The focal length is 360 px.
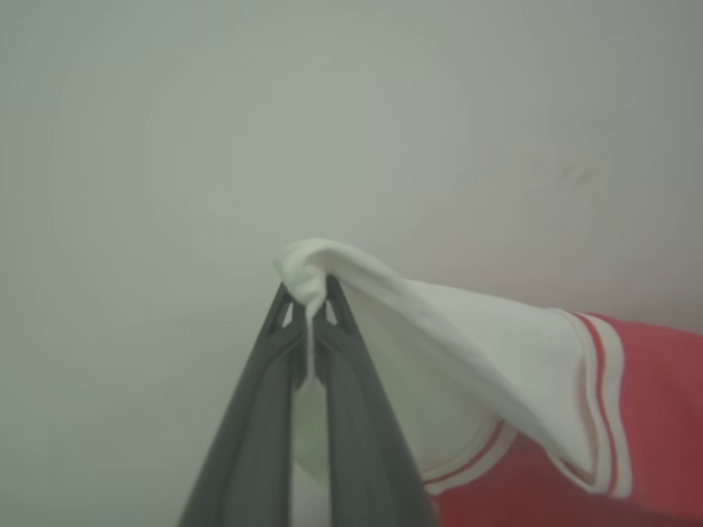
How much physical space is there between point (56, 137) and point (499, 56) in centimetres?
25.7

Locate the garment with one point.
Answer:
(674, 410)

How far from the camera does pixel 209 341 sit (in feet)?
0.827

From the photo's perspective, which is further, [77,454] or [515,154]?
[77,454]

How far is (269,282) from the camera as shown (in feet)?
0.776

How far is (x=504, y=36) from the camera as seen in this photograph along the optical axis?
19.7cm

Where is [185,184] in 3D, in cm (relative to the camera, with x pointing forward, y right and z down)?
(21.0, -10.1, -4.8)

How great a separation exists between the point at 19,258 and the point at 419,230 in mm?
267

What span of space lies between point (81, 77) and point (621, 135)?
1.012 feet

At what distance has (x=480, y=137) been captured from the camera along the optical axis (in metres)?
0.207

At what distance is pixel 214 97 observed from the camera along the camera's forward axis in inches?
7.57

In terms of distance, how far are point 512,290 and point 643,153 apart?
0.359 feet

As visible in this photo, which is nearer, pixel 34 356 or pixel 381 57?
pixel 381 57

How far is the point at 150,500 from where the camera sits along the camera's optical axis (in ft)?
1.042

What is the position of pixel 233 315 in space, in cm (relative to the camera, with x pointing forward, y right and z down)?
(24.5, -8.2, 3.6)

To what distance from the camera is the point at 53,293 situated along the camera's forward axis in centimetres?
23.4

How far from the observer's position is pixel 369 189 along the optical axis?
0.707ft

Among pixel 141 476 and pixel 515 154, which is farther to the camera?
pixel 141 476
